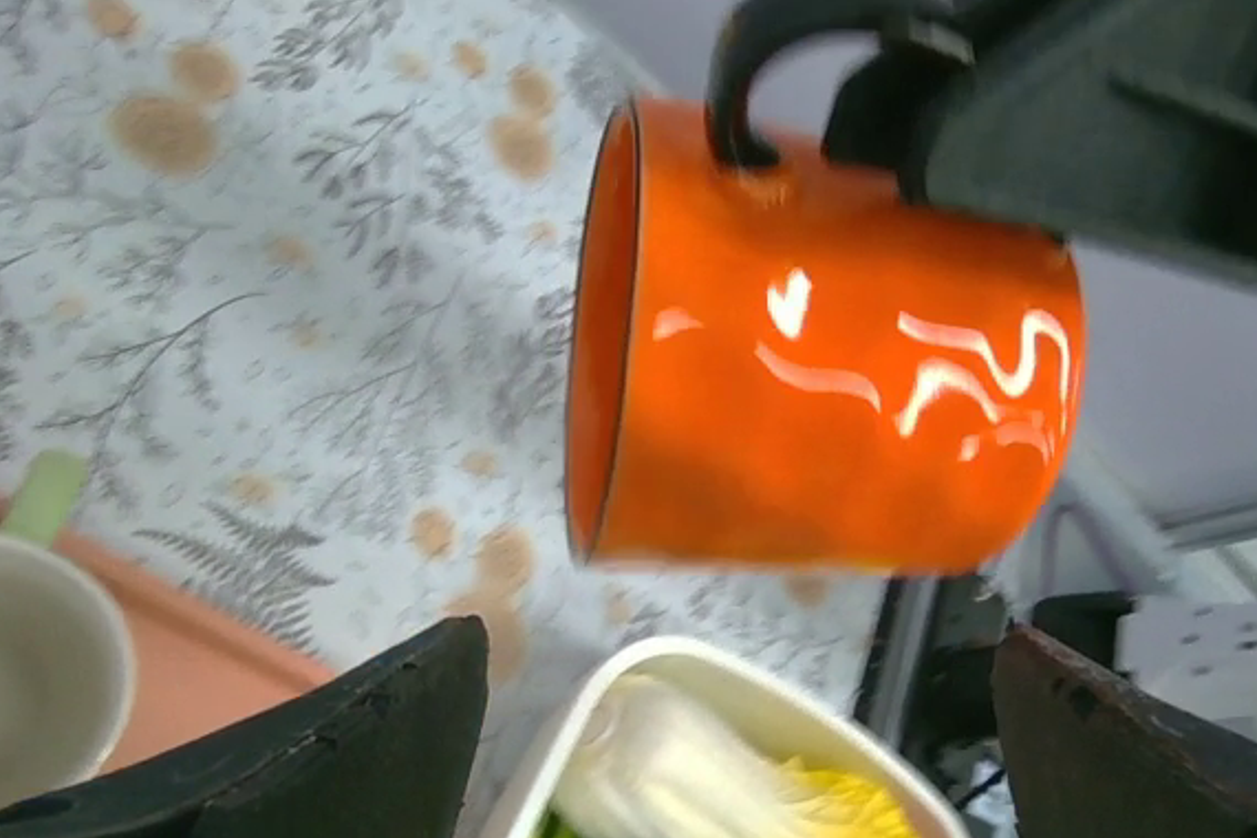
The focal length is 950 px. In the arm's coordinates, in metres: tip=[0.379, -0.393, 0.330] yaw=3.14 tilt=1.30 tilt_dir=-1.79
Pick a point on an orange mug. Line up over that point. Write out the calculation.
Orange mug: pixel (828, 334)
Going straight down, the gripper lands at: (255, 772)
Offset right in the image ~ 0.002 m
Offset up in the image ~ 0.045 m
Image right, in the arm's axes = (cos(yaw), sin(yaw)) = (cos(3.14), sin(3.14)) = (-1.000, 0.002)
Image up, in the arm's axes = (-sin(yaw), cos(yaw)) = (-0.002, -1.000)
Move = offset right * image right + offset up * image up = 0.002 * (-1.000, 0.002) + 0.045 * (-0.002, -1.000) = (-0.002, -0.045) m
Target = tip + move = (0.379, -0.393) + (-0.002, -0.045) = (0.377, -0.438) m
Distance to move = sqrt((-0.002)**2 + (-0.045)**2) = 0.045 m
Lined up to begin with (within 0.02 m)? 0.045 >= 0.02, so no
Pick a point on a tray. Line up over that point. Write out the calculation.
Tray: pixel (217, 671)
Going straight down, the gripper lands at: (255, 772)
Offset right in the image ~ -0.024 m
Offset up in the image ~ 0.035 m
Image right, in the arm's axes = (cos(yaw), sin(yaw)) = (cos(3.14), sin(3.14)) = (-1.000, 0.002)
Image up, in the arm's axes = (-sin(yaw), cos(yaw)) = (-0.002, -1.000)
Move = offset right * image right + offset up * image up = -0.024 * (-1.000, 0.002) + 0.035 * (-0.002, -1.000) = (0.024, -0.035) m
Target = tip + move = (0.379, -0.393) + (0.024, -0.035) = (0.403, -0.428) m
Distance to move = sqrt(0.024**2 + (-0.035)**2) = 0.042 m
Lined up to begin with (within 0.02 m)? 0.042 >= 0.02, so no
